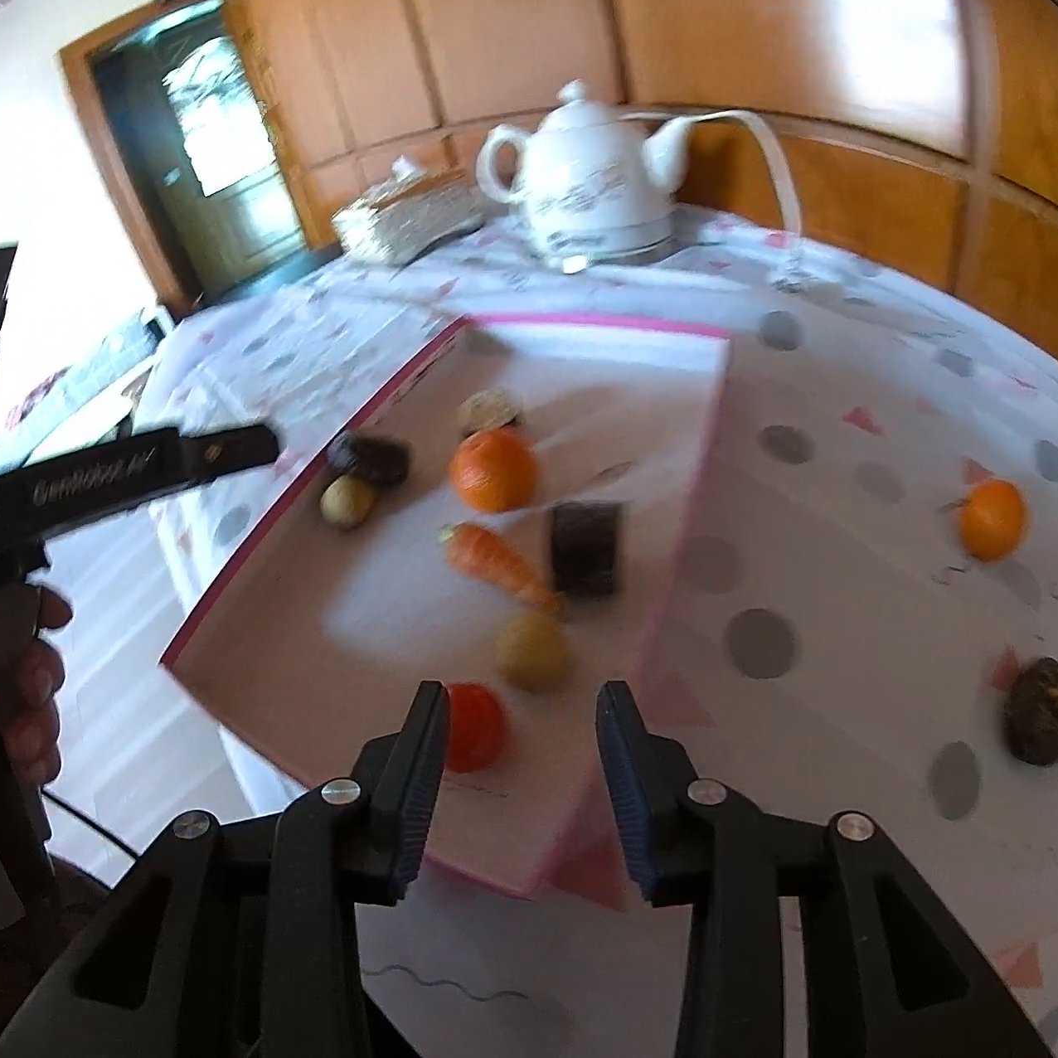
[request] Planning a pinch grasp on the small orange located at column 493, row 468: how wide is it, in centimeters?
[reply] 3.9 centimeters
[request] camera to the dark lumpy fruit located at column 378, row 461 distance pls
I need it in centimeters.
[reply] 24.4 centimeters
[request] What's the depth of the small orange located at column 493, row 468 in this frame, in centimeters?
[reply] 21.6 centimeters
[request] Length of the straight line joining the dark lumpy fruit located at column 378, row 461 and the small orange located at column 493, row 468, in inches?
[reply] 2.6 inches
